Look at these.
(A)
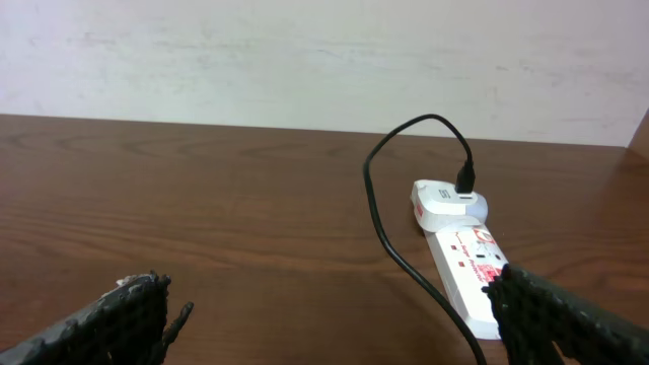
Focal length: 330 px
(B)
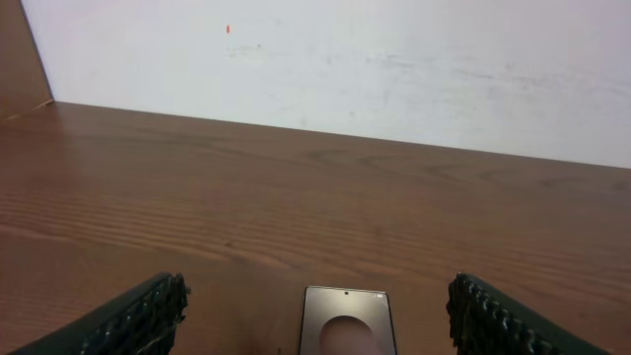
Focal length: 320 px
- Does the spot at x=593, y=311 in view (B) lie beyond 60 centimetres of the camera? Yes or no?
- no
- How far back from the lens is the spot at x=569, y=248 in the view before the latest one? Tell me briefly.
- Roughly 36.5 centimetres from the viewpoint.
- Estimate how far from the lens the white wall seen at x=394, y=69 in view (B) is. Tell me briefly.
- 55.1 centimetres or so.
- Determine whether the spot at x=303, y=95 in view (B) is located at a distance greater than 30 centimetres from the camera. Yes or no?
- yes
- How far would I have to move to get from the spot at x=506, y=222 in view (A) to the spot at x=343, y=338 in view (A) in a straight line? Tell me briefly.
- The distance is about 26.4 centimetres.
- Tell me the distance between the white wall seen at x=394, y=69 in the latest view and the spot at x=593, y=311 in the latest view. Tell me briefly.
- The distance is about 42.1 centimetres.
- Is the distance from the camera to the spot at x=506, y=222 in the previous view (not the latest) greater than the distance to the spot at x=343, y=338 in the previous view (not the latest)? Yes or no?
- yes
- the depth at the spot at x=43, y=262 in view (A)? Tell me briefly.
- Looks like 31.8 centimetres.
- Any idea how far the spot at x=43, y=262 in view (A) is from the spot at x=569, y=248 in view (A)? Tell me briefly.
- The distance is about 55.2 centimetres.
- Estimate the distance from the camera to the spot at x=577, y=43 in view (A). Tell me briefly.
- Close to 53.0 centimetres.
